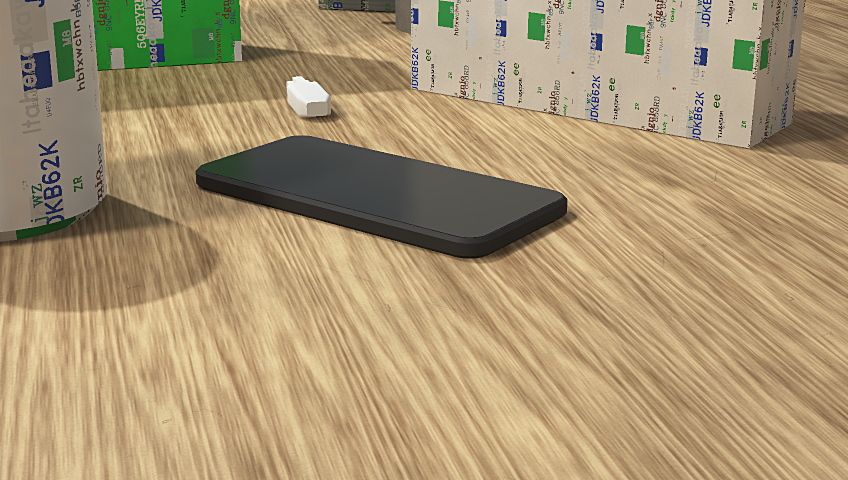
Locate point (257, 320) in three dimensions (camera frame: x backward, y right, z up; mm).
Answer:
(-439, -55, -27)

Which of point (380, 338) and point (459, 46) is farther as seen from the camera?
point (459, 46)

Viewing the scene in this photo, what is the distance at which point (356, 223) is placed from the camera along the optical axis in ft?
1.701

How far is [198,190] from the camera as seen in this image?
22.33 inches

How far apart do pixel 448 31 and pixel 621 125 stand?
0.363ft

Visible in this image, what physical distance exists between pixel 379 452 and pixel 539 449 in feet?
0.142

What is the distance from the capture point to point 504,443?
14.28 inches

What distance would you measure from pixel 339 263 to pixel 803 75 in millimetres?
396

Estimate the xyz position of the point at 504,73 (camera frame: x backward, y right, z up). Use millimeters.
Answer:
(-698, 42, 87)

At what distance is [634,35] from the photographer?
2.126 ft

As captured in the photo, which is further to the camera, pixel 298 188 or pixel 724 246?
pixel 298 188

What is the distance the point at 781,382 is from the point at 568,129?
283 mm

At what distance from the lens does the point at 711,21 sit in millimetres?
623

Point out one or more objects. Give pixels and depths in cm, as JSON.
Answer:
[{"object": "plug", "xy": [308, 98], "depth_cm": 67.3}]

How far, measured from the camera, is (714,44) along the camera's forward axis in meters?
0.625

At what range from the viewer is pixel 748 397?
1.278 feet

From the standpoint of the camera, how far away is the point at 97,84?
526mm

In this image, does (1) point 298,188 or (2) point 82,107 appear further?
(1) point 298,188
